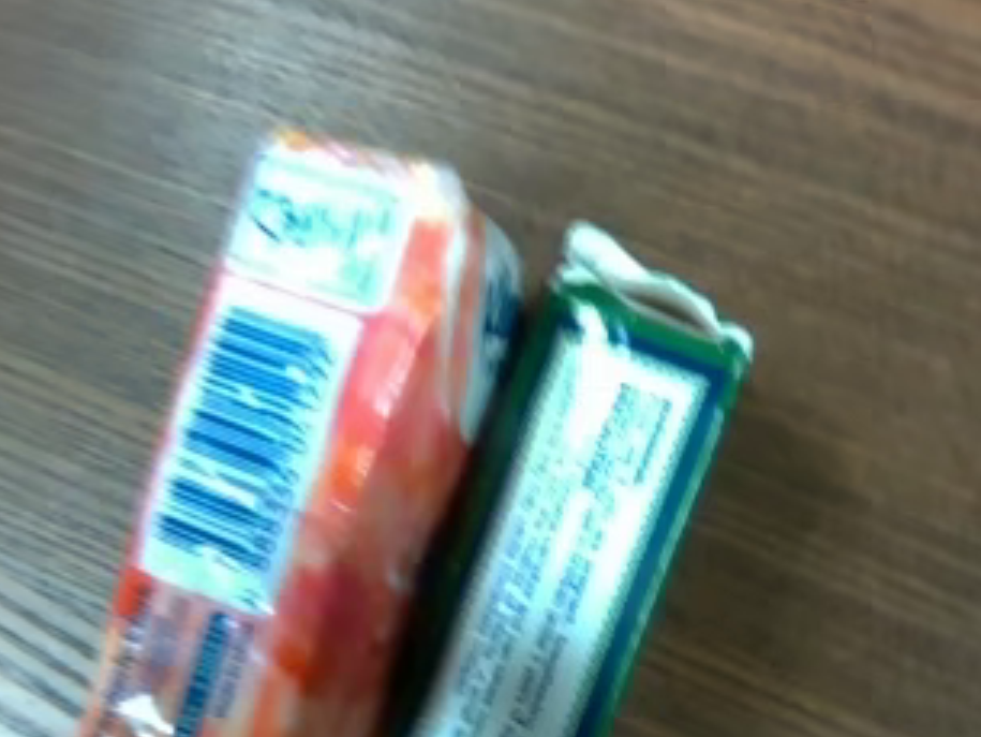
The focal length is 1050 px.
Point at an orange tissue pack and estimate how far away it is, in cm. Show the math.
Pixel: (365, 307)
Opposite edges: (159, 453), (423, 544)
Span in the image = sqrt((423 - 159)^2 + (544 - 453)^2) = 279 px
Actual span: about 3.0 cm
Distance from the camera = focal length * actual span / span in the image = 1050 * 3.0 / 279 = 11.3 cm
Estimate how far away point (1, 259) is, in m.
0.172
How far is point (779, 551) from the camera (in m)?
0.144
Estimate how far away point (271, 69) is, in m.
0.161
